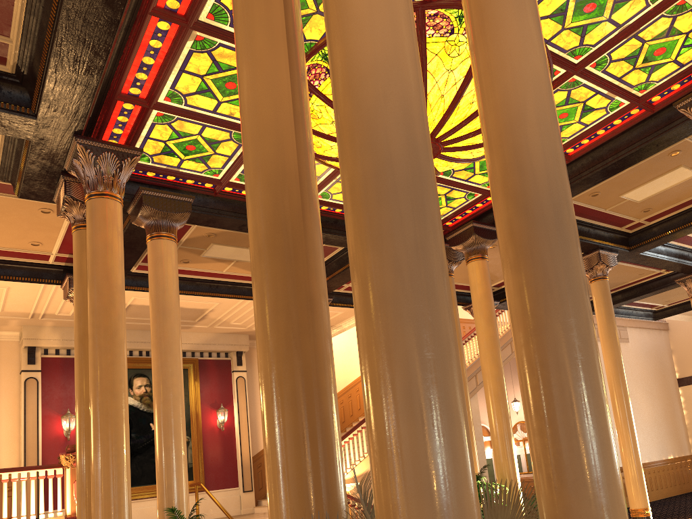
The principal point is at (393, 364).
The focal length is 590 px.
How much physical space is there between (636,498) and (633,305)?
28.9 ft

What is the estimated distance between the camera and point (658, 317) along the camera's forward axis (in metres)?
19.1

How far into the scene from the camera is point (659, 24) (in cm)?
584

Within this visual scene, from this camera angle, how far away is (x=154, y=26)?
5084 millimetres

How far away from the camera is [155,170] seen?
7.24 metres

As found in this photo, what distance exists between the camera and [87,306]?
6.60 meters

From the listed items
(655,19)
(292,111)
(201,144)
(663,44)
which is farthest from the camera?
(201,144)

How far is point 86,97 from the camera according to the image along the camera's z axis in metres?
5.44

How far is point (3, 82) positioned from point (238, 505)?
1176 cm

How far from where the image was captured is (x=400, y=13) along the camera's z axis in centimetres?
216

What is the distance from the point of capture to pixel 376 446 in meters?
1.92

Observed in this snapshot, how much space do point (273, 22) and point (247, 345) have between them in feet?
44.9

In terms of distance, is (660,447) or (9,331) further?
(660,447)

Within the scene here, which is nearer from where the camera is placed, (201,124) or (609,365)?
(201,124)

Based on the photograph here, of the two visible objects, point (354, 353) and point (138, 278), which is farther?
point (354, 353)

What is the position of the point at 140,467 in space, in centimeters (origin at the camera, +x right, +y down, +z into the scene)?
(-603, 250, 1414)

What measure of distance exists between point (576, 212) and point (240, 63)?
8479 millimetres

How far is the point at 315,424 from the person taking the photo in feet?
8.33

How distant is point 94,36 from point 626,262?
1177cm

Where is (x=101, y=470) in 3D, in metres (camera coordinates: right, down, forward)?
(-2.77, 1.01, 5.62)

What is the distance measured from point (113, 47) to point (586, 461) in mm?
5129

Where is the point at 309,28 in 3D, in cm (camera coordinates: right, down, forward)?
(-79, -304, 533)

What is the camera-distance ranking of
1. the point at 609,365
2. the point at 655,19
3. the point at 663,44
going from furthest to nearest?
the point at 609,365 → the point at 663,44 → the point at 655,19
